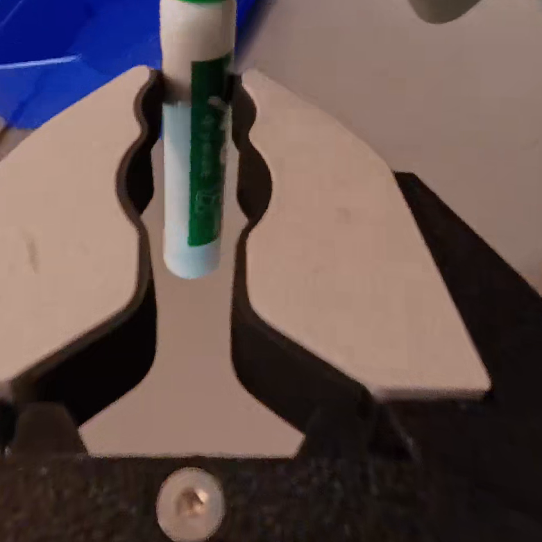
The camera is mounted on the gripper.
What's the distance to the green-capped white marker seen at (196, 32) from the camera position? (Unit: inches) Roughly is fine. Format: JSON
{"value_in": 4}
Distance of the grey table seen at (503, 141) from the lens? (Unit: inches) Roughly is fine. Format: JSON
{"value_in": 11}
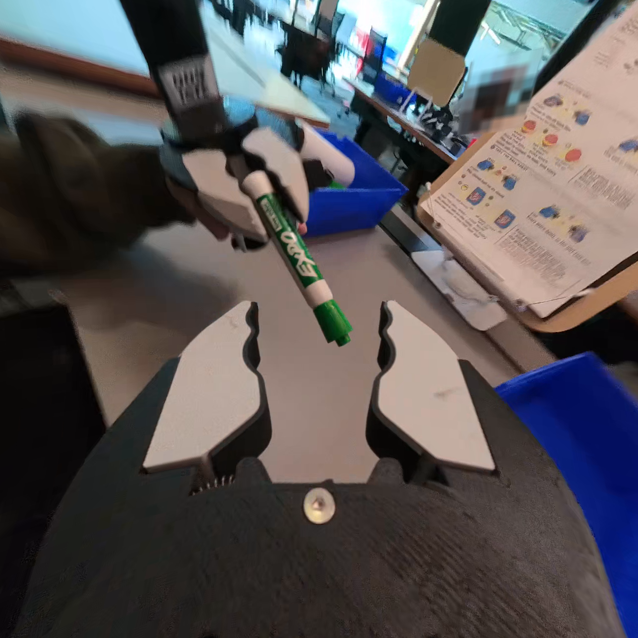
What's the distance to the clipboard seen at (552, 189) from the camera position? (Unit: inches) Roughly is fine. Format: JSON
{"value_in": 17}
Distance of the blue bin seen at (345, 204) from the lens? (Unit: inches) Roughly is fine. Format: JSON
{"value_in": 18}
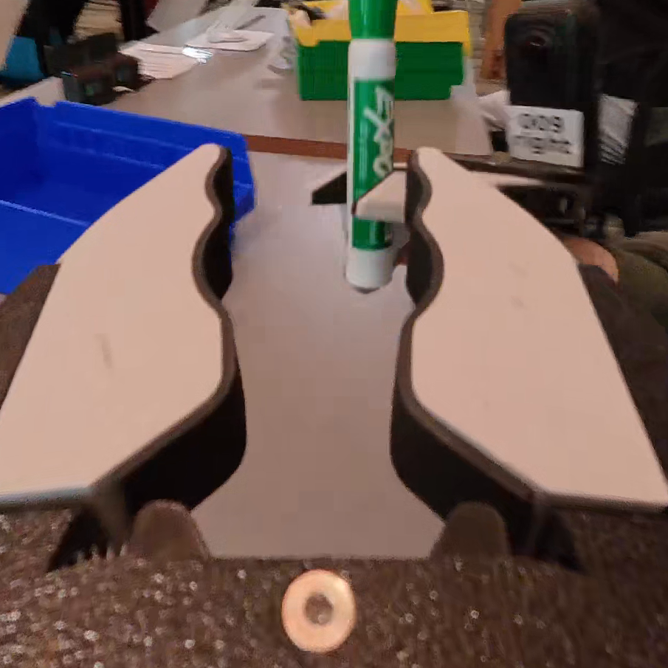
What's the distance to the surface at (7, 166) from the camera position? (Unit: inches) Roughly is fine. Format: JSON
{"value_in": 25}
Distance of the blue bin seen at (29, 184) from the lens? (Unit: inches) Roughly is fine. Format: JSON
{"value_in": 26}
